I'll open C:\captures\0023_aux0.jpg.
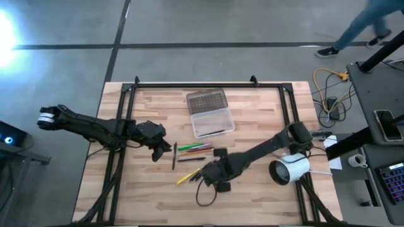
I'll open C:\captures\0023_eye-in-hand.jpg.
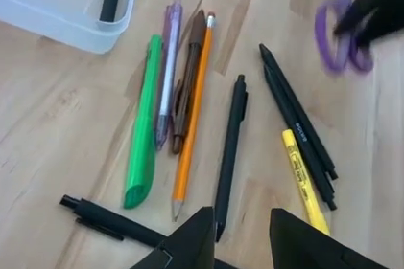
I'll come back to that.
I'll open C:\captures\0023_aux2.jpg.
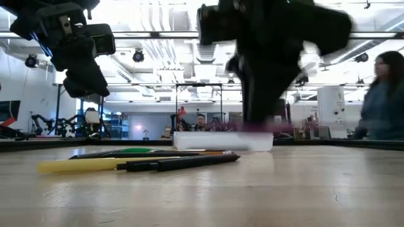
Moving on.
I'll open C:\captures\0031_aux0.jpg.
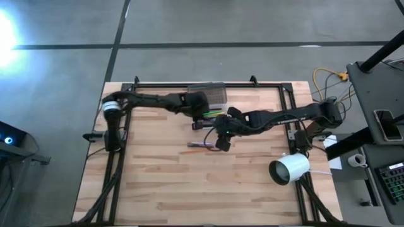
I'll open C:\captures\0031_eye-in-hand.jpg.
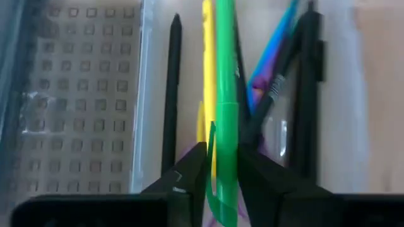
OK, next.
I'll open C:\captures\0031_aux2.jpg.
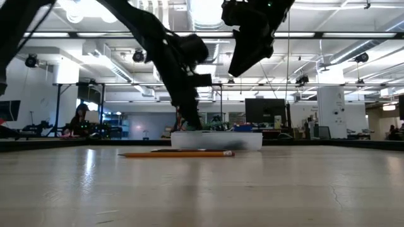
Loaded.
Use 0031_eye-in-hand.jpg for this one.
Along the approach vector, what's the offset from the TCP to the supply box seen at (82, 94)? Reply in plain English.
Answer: The along-axis distance from the fingertips to the supply box seen at (82, 94) works out to 3.6 inches.
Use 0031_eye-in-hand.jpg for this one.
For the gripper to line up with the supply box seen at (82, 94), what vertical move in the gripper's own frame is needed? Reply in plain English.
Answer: The up/down offset of the supply box seen at (82, 94) from the tool axis, in the gripper frame, is 0.4 inches up.
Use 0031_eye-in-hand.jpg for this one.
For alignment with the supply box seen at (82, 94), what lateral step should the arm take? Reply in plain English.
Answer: The left/right gap between the gripper fingers and the supply box seen at (82, 94) measures 4.9 inches to the left.
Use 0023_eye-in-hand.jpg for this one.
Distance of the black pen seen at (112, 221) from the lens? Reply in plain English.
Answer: The camera sees the black pen seen at (112, 221) at a depth of 8.2 inches.
